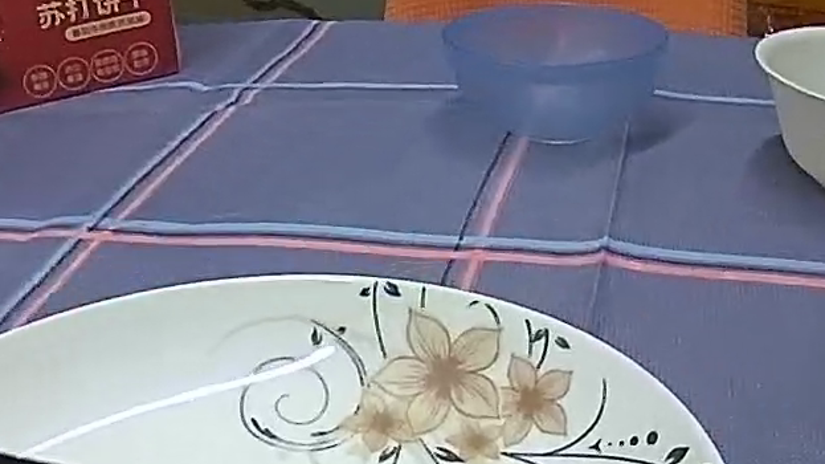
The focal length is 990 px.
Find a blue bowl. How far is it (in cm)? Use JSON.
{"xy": [560, 73], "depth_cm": 37.7}
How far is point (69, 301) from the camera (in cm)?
33.5
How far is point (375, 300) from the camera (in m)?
0.198
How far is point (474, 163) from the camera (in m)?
0.398
